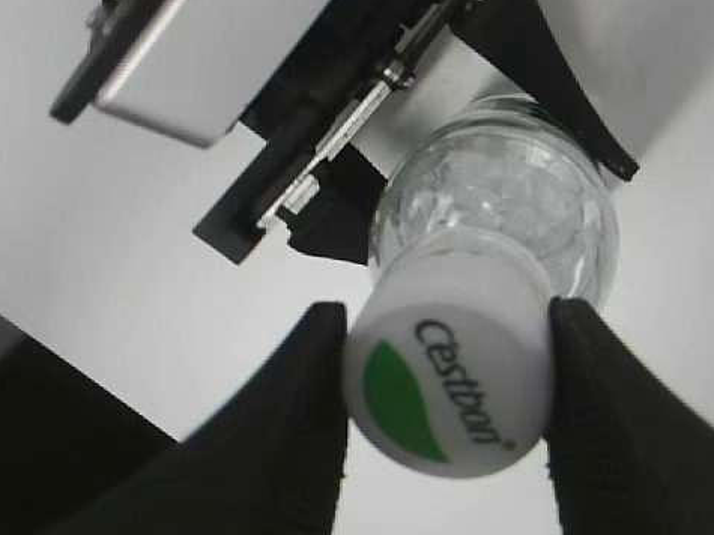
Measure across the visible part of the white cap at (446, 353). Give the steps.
Physical size ≈ 2.9 cm
Edges: (346, 353), (550, 353)
Size in the image = 550 - 346 = 204 px
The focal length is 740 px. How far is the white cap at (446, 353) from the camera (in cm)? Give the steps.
Distance = focal length × physical size / size in the image = 740 × 2.9 / 204 = 10.5 cm
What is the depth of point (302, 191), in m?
0.219
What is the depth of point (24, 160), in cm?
31.8
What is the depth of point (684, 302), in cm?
27.5
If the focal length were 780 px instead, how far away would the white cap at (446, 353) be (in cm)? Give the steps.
Distance = focal length × physical size / size in the image = 780 × 2.9 / 204 = 11.1 cm
